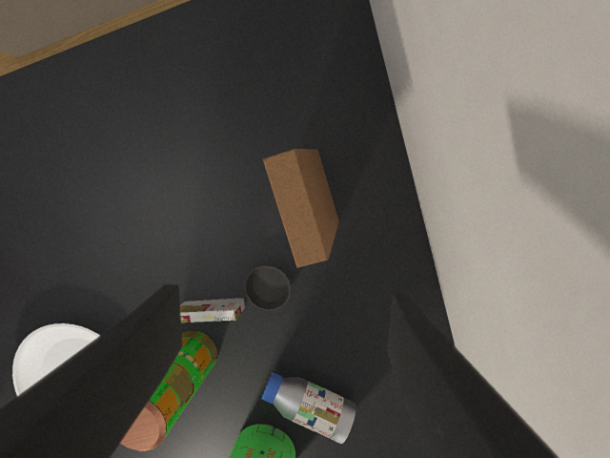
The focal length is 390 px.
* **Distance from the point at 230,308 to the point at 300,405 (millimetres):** 125
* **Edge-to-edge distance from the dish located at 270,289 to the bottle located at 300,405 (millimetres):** 71
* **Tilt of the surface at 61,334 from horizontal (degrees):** 27
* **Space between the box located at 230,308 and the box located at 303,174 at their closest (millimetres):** 118
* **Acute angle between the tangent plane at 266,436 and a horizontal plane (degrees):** 90
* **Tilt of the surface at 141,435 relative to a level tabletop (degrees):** 0
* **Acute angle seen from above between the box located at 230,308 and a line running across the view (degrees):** 6
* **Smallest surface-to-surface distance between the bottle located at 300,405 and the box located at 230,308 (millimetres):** 76
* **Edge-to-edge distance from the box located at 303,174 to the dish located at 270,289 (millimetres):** 59
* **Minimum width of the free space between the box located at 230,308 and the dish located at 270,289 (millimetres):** 10
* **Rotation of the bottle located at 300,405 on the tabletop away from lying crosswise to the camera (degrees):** 23
